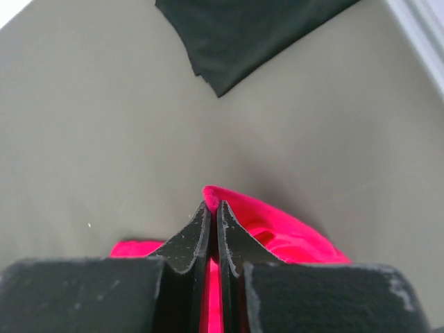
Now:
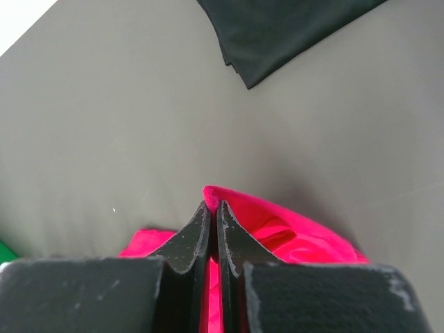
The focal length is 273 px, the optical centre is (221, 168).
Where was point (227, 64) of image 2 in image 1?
[196, 74]
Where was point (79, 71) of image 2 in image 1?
[44, 86]
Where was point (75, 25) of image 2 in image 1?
[37, 39]
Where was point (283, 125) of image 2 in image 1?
[253, 129]
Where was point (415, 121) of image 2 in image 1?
[369, 119]
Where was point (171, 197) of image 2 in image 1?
[149, 207]
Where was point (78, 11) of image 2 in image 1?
[39, 25]
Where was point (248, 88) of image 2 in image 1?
[218, 96]
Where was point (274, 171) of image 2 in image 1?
[248, 174]
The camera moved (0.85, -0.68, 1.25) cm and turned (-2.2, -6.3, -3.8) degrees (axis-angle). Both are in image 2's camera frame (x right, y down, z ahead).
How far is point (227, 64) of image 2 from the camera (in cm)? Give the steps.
Same point in image 1: (196, 74)
Lens distortion: small
With the camera's turn undone = (196, 74) rotated by (2.2, 6.3, 3.8) degrees = (233, 62)
Parallax in x = 233 − 227 = 6 px, too small to triangulate
Depth by eye ≈ 36.6 cm
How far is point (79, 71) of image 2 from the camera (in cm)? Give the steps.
Same point in image 1: (44, 86)
Lens distortion: small
With the camera's turn undone = (44, 86) rotated by (2.2, 6.3, 3.8) degrees = (88, 70)
Parallax in x = 88 − 79 = 9 px, too small to triangulate
Depth by eye ≈ 48.2 cm
